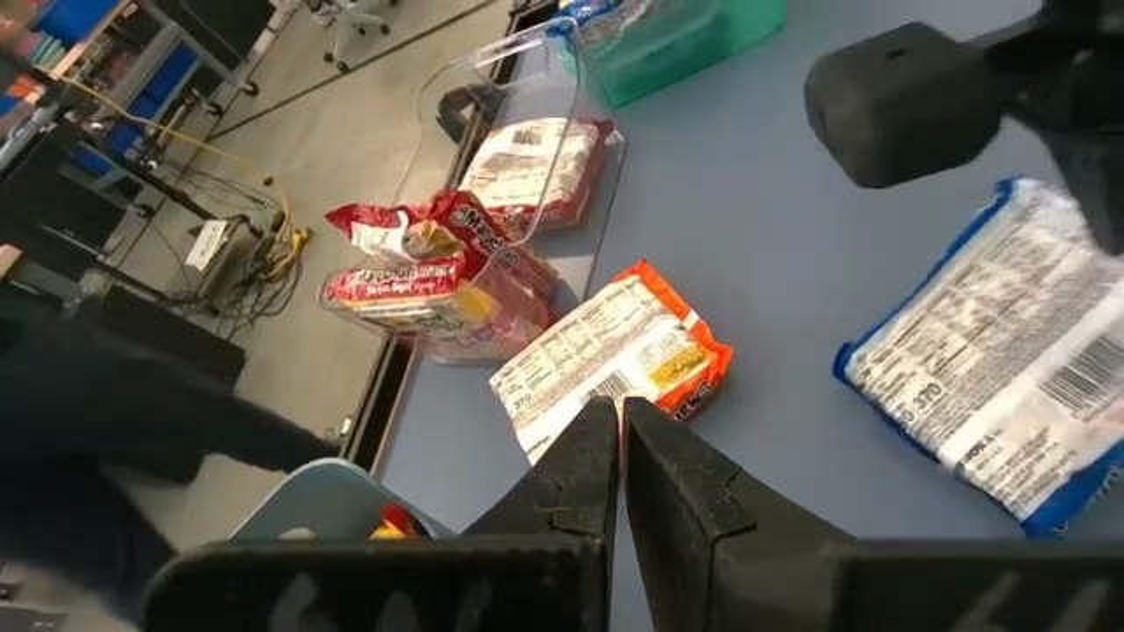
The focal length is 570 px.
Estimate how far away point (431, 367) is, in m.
0.466
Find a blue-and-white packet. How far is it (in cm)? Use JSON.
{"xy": [989, 366], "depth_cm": 23.5}
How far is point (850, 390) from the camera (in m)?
0.287
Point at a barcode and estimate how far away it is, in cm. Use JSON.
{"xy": [1079, 387], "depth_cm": 21.6}
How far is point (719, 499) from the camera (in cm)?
6.6
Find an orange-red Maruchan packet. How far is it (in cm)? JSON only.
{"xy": [629, 348], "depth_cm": 33.4}
